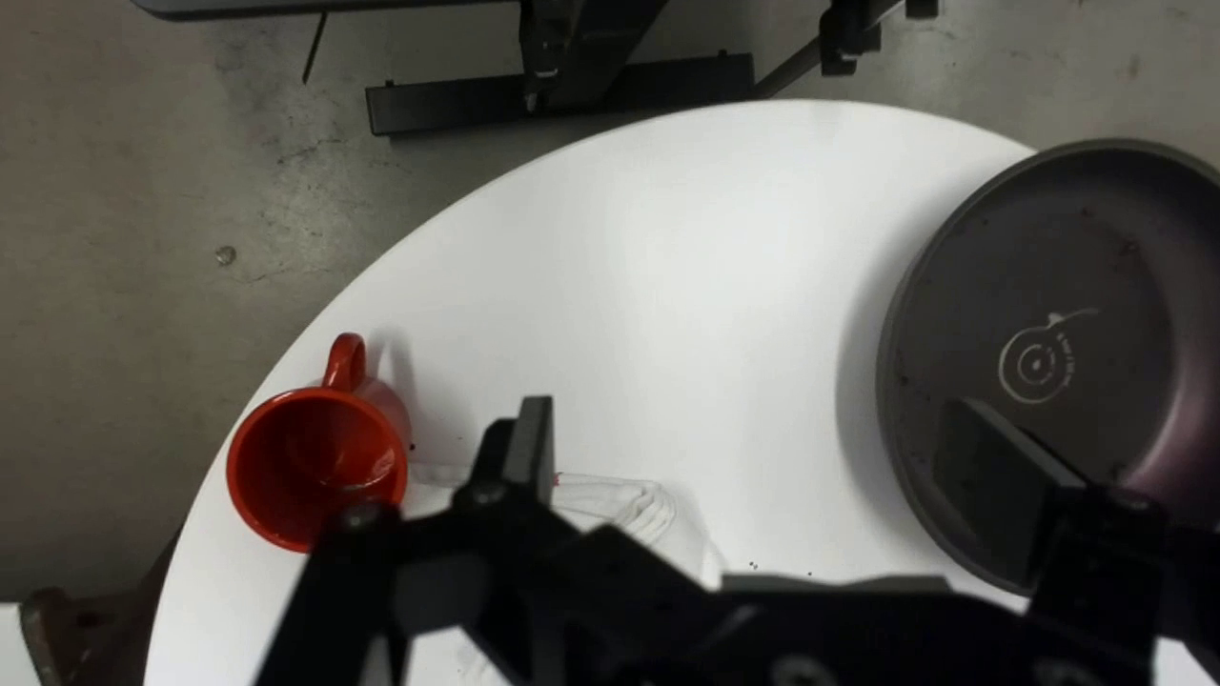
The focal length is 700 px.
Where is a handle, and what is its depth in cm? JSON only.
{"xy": [345, 365], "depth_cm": 37.8}
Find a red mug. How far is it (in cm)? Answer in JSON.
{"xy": [324, 436], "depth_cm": 42.5}
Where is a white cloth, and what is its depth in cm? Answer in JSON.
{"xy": [595, 501], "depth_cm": 46.1}
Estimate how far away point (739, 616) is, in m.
0.083
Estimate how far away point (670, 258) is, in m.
0.455
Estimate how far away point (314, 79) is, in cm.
108.2
